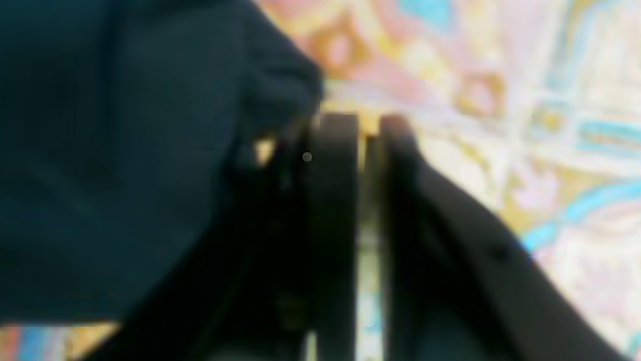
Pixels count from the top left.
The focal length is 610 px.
1. Measure how far point (153, 61) and point (29, 14) are from each other. Report lengths in mm. Reply in plain English.
The distance from point (153, 61) to point (29, 14) is 26 mm.
2. Can you tell how far point (511, 283) is from the camera in mm? Reply in plain English.
The estimated depth of point (511, 283) from the camera is 74 mm.
3. how far away is point (482, 96) from the camera in this shot
Report lengths in mm. Reply in plain English.
From the lens, point (482, 96) is about 137 mm away.
4. distance from camera to point (2, 144) in mm? Reply in plain English.
From the lens, point (2, 144) is about 129 mm away.
